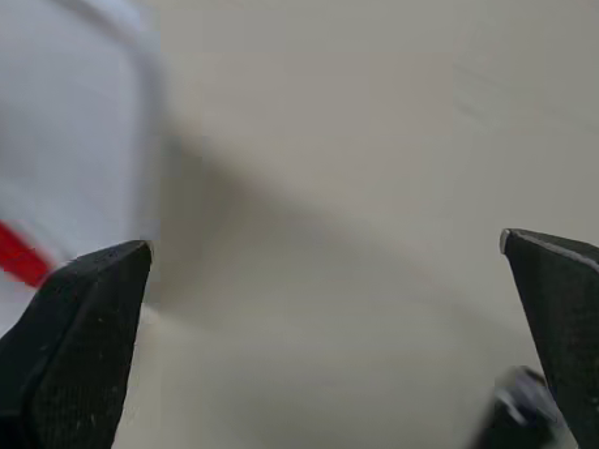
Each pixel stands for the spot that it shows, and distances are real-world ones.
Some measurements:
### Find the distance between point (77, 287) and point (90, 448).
About 2.2 cm

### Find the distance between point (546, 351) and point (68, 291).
About 7.7 cm

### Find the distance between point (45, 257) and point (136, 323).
About 8.9 cm

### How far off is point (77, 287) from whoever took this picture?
About 7.1 cm

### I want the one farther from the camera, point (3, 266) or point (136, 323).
Point (3, 266)

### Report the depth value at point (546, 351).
About 8.9 cm

